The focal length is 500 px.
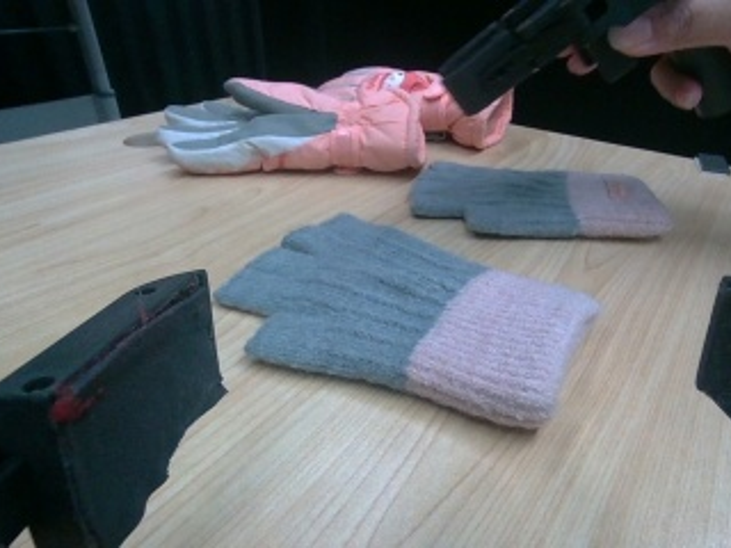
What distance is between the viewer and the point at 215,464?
0.159m

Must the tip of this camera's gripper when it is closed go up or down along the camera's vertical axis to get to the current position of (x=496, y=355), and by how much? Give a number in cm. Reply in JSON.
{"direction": "down", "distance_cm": 2.1}

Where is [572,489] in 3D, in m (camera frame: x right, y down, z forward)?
(0.062, 0.065, 0.144)

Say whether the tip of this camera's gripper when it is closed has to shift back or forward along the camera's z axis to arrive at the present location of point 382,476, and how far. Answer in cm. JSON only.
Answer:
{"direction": "forward", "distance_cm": 3.9}

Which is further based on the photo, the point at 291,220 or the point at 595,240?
the point at 291,220

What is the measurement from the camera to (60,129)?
59.46 inches

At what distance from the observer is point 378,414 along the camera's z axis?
173 mm

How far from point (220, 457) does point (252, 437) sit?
0.45 inches

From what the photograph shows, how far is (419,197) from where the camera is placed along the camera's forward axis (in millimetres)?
316

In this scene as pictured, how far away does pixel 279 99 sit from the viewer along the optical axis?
0.398 metres

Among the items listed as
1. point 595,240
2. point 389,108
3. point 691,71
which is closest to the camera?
point 691,71

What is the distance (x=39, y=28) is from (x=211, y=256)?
161.6 centimetres

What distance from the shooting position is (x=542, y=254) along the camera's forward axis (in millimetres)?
267

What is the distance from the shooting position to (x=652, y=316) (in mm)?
216

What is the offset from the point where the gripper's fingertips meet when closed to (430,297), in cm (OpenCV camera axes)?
(0.8, 0.2, 9.5)

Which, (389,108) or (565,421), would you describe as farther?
(389,108)

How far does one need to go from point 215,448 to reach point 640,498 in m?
0.132

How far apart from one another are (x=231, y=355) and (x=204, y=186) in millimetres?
194

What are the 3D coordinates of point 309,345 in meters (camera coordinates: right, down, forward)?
(-0.021, 0.027, 0.192)

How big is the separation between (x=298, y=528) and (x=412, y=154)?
0.265 meters

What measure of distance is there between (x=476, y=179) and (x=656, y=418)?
212 millimetres

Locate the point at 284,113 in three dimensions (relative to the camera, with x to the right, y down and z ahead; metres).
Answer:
(-0.062, -0.125, 0.392)

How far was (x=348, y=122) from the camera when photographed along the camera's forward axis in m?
0.368

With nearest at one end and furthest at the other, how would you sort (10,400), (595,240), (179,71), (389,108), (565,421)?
(10,400)
(565,421)
(595,240)
(389,108)
(179,71)

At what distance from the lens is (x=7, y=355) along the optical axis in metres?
0.208

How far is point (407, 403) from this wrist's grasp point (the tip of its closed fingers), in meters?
0.076

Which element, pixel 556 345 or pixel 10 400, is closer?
pixel 10 400
